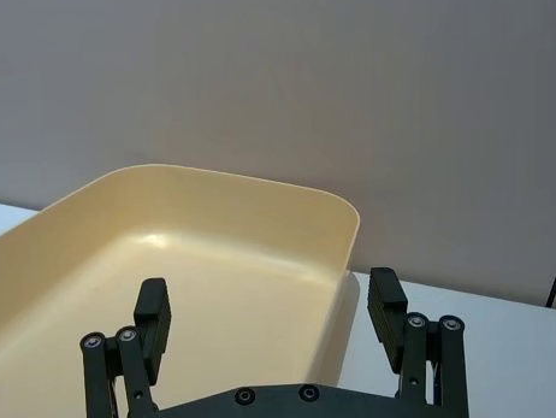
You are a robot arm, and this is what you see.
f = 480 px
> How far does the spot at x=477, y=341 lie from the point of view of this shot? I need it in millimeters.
It's roughly 385 millimeters from the lens.
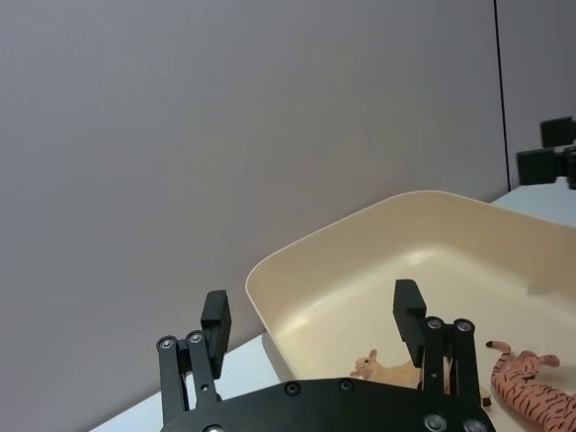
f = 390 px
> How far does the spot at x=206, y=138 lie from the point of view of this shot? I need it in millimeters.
It's roughly 356 millimeters from the lens.
